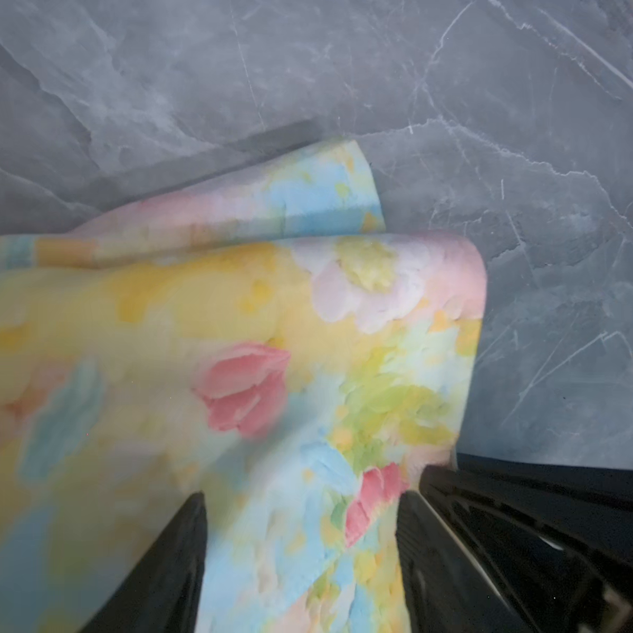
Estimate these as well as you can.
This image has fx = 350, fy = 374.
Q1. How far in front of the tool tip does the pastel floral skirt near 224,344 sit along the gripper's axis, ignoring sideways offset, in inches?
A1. About 1.1 in along the axis.

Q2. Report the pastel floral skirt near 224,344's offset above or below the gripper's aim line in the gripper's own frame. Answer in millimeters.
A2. Move 32 mm up.

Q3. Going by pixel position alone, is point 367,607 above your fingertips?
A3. No.

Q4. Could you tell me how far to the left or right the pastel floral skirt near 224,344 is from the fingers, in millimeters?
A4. 23 mm to the left.

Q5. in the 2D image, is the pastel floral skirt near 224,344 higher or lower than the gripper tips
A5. In the 2D image, the pastel floral skirt near 224,344 appears higher than the gripper tips.

